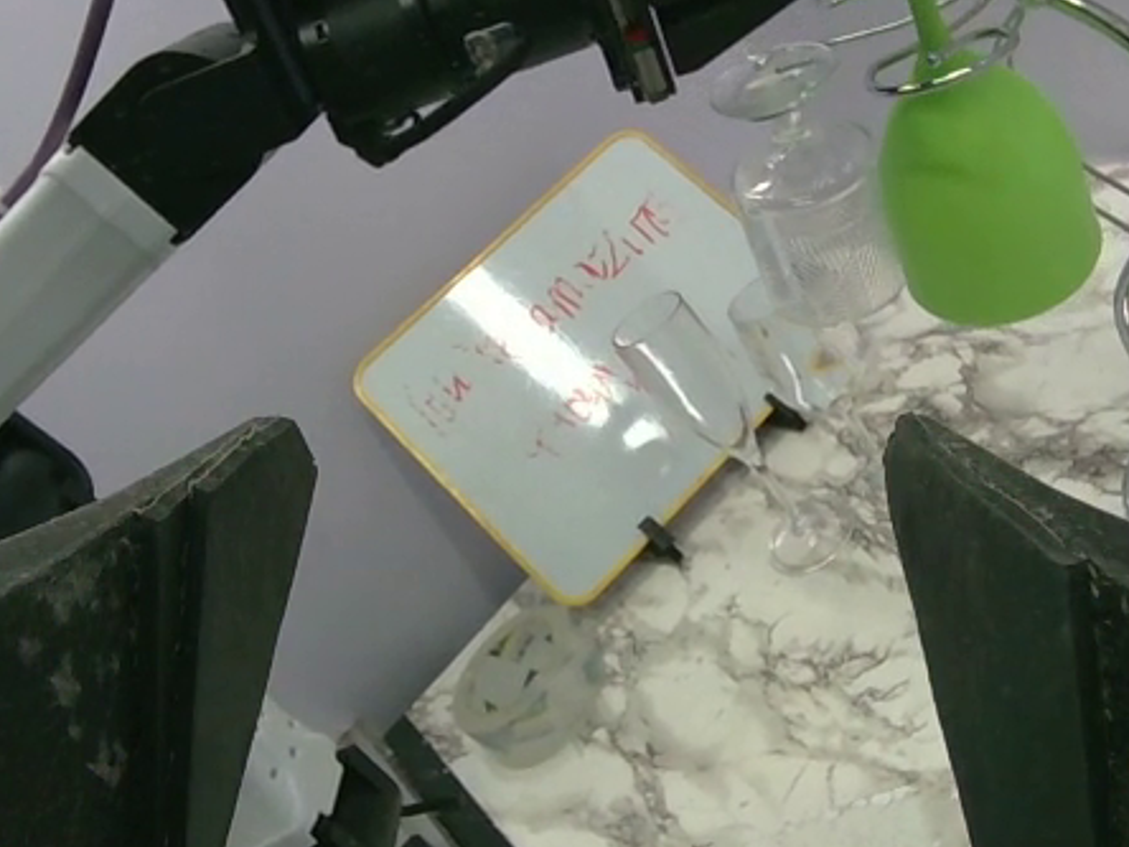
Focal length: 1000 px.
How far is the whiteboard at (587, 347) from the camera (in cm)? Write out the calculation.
Actual size ≈ 27.5 cm
Edges: (491, 247), (710, 474)
Size in pixels = √((710 − 491)² + (474 − 247)²) = 315 px
Distance = focal length × actual size ÷ size in pixels = 1000 × 27.5 ÷ 315 = 87.3 cm
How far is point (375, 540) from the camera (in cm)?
88.6
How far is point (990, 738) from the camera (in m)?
0.107
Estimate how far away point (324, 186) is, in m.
0.863
